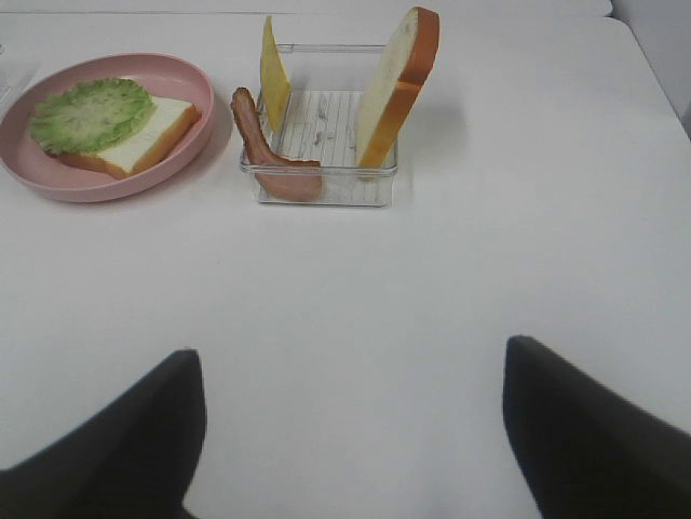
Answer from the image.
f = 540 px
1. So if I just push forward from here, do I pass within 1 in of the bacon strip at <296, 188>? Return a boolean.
false
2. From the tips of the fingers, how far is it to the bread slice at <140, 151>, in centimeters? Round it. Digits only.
43
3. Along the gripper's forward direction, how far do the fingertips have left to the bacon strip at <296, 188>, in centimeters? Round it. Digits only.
35
